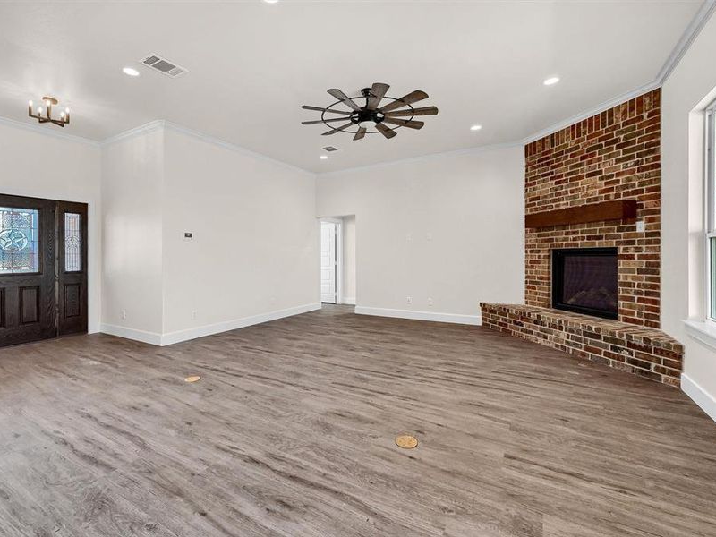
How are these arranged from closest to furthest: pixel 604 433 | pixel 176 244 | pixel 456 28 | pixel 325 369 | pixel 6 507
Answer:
1. pixel 6 507
2. pixel 604 433
3. pixel 456 28
4. pixel 325 369
5. pixel 176 244

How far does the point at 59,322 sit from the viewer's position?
4.97 m

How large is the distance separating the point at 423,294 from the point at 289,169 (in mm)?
3546

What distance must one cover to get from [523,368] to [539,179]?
3069 millimetres

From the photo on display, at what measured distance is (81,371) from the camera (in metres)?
3.54

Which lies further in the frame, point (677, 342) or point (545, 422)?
point (677, 342)

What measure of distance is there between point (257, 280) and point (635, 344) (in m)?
5.20

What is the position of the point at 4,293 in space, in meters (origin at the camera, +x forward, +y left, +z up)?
(4.47, 4.68, -0.33)

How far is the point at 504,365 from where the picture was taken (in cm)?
384

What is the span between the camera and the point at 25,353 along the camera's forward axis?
422cm

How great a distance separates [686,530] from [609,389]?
1.76 metres

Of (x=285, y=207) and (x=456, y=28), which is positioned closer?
(x=456, y=28)

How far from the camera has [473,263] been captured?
6098 mm

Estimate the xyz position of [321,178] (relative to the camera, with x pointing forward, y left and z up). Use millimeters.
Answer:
(7640, 806, 1959)

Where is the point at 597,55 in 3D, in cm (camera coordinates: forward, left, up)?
(326, -214, 192)

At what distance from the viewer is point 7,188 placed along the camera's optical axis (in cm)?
443

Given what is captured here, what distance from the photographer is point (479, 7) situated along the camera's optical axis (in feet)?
8.54

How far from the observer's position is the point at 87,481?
5.91ft

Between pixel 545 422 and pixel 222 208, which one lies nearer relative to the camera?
pixel 545 422

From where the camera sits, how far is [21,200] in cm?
461

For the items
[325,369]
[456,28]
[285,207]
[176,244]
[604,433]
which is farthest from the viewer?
[285,207]

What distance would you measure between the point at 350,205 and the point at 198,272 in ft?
11.1

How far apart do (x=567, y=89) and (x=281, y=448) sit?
14.7 feet
